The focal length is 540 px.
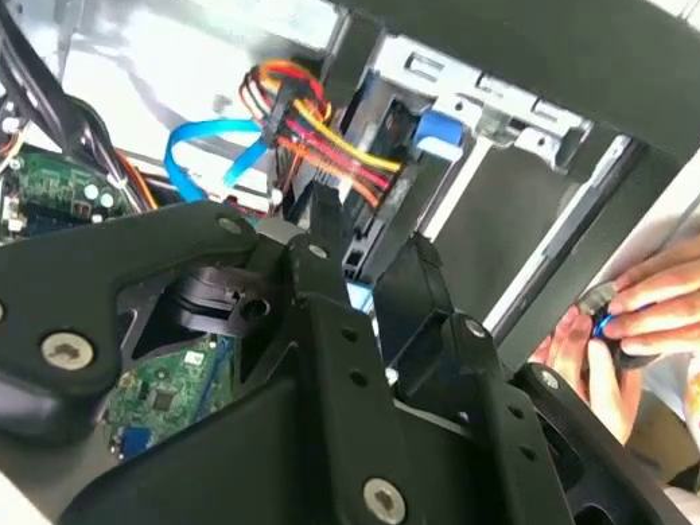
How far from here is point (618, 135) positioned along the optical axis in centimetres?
18.6

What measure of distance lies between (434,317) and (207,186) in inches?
7.64

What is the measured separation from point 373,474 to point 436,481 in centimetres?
1.8

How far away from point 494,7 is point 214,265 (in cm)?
11.1

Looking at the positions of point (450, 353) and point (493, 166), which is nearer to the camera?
point (450, 353)

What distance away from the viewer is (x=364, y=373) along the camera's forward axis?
0.270 feet

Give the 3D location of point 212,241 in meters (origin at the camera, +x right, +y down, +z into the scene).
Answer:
(-0.026, -0.004, 0.099)

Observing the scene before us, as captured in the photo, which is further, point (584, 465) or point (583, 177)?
point (583, 177)

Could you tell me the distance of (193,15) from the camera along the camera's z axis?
0.953 feet

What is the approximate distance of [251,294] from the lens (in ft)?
0.34

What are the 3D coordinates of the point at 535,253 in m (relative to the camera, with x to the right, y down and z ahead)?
(0.072, -0.003, 0.212)

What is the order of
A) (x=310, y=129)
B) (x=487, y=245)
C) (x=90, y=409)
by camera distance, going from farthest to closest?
(x=487, y=245), (x=310, y=129), (x=90, y=409)

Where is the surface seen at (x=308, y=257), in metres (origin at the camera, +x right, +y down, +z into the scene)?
(-0.009, -0.001, 0.113)

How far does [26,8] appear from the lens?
0.22m

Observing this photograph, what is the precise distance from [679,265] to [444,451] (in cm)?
41.4

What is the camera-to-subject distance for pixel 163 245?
9.2 centimetres

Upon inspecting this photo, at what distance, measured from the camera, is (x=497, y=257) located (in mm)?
261

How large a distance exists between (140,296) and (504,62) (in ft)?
0.42

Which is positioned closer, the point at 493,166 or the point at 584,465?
the point at 584,465

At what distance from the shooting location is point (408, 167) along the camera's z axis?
18.5 cm

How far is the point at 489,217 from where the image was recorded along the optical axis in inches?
10.91

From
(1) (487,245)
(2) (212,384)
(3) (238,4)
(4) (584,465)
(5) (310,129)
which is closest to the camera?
(4) (584,465)

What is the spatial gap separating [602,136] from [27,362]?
184 mm
